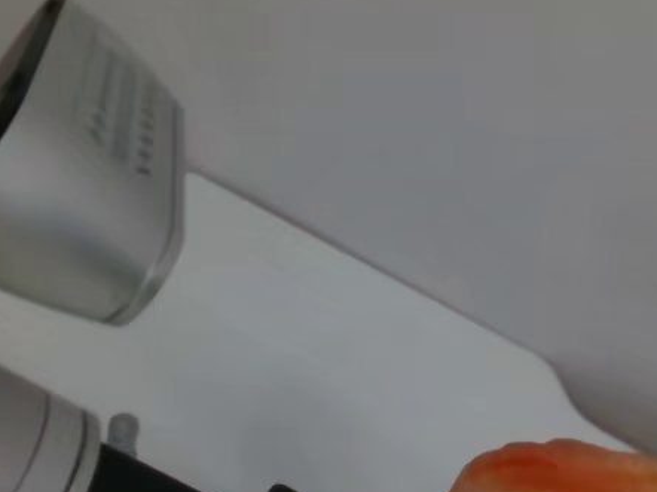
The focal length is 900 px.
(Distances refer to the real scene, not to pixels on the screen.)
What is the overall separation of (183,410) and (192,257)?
15.4 cm

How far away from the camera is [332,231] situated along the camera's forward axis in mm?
617

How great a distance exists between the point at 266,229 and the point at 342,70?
194mm

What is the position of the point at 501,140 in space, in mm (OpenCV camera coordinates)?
(85, -52, 443)

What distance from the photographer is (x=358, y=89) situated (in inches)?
19.75

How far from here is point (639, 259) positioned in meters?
0.419

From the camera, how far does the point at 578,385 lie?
504 millimetres

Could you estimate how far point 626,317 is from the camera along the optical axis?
1.469ft

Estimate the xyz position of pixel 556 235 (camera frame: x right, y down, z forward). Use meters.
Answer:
(0.115, -0.005, 0.452)

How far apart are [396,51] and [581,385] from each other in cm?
21.3

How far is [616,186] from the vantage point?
1.331 ft

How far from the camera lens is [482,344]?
535 mm

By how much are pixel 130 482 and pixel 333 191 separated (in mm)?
342

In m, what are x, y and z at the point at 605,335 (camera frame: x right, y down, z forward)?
(0.145, 0.047, 0.466)

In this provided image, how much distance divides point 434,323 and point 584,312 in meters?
0.113

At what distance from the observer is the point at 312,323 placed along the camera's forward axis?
576mm

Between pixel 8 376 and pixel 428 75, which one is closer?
pixel 8 376

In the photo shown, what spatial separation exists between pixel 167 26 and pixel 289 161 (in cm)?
12.1

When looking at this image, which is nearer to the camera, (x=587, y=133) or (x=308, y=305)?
(x=587, y=133)

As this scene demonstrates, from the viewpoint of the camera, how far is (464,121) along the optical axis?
1.492ft

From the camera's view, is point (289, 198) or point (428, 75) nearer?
point (428, 75)

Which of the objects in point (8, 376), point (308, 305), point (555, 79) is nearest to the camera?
point (8, 376)

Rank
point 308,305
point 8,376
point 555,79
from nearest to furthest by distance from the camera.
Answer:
point 8,376
point 555,79
point 308,305
